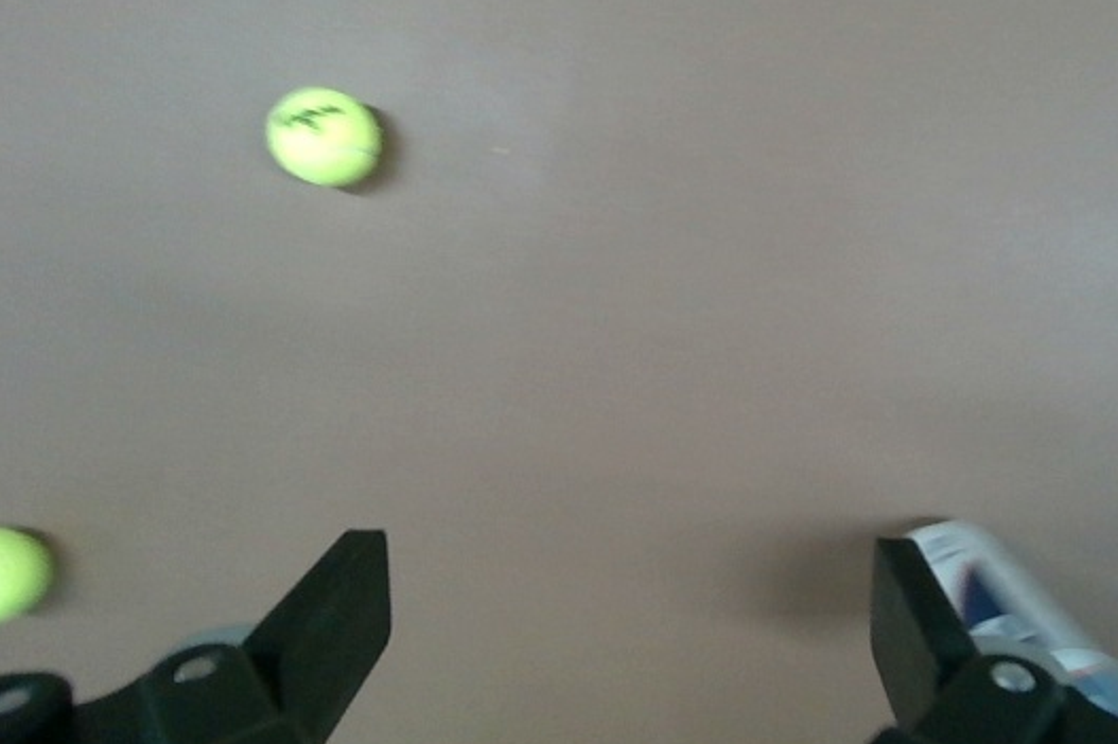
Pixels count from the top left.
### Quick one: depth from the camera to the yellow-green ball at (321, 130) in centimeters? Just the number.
57.2

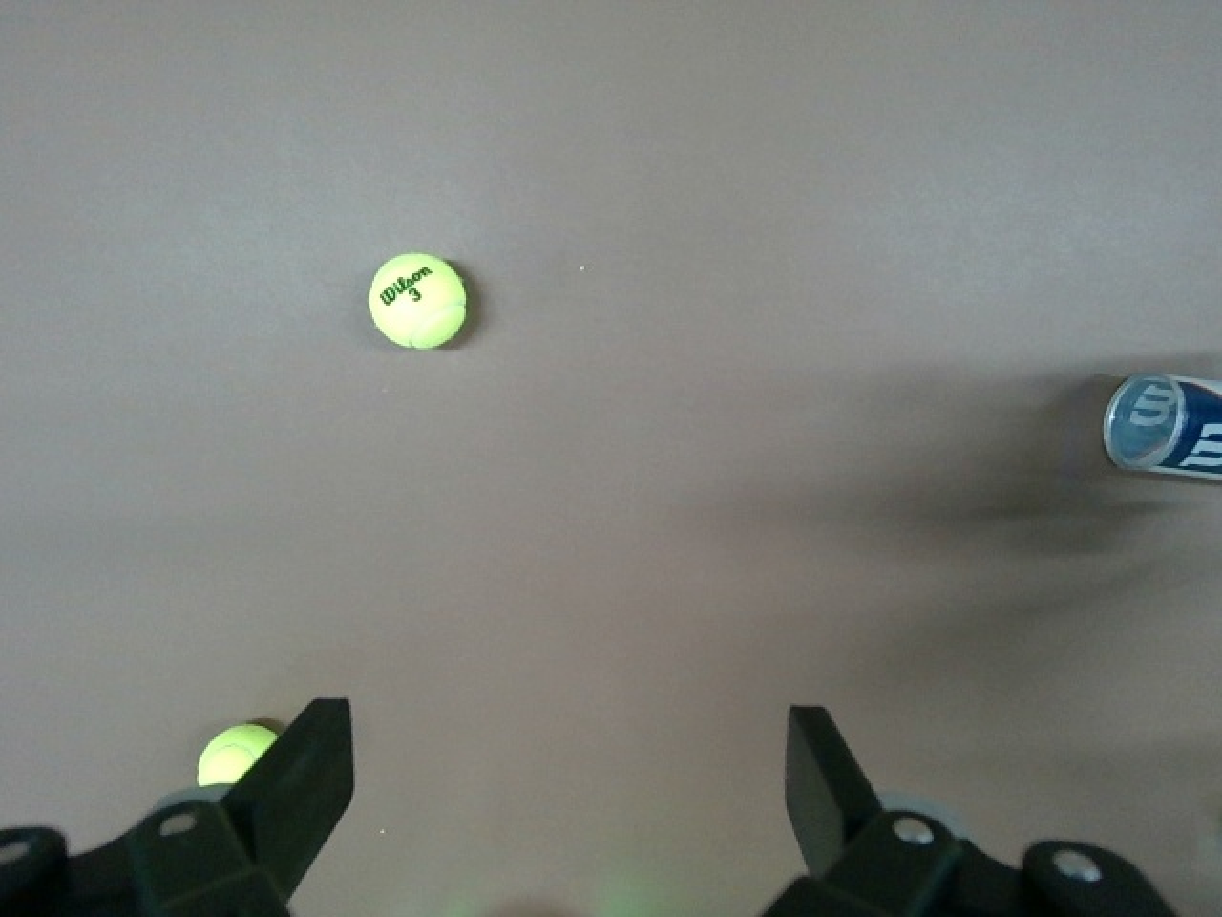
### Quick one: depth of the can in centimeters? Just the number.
53.8

